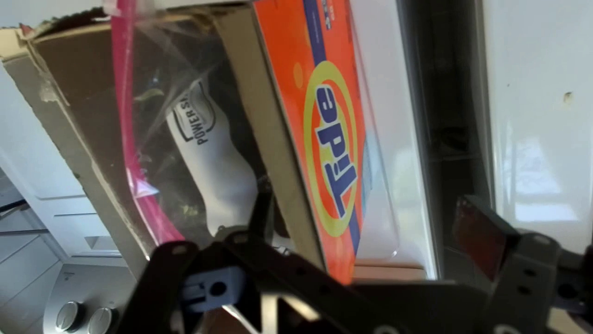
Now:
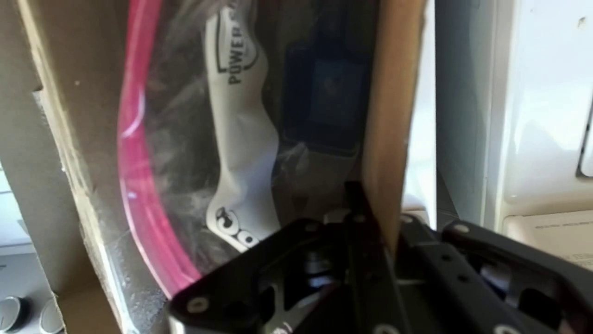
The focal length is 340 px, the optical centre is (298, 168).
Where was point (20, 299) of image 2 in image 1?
[78, 305]
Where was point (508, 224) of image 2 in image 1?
hidden
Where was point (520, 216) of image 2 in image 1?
hidden
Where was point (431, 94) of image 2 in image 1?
[414, 159]
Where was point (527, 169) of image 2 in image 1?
hidden
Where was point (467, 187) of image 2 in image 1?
hidden
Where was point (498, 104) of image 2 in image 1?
[488, 171]
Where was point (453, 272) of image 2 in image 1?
on the gripper
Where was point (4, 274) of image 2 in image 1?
[71, 280]
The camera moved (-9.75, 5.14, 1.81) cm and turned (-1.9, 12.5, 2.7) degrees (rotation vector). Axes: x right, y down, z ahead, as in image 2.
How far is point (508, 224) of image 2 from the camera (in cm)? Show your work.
Match in image 1: hidden, so can't triangulate
Depth by eye: about 42.3 cm
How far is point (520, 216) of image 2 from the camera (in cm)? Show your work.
Match in image 1: hidden, so can't triangulate
Depth by eye: about 42.3 cm
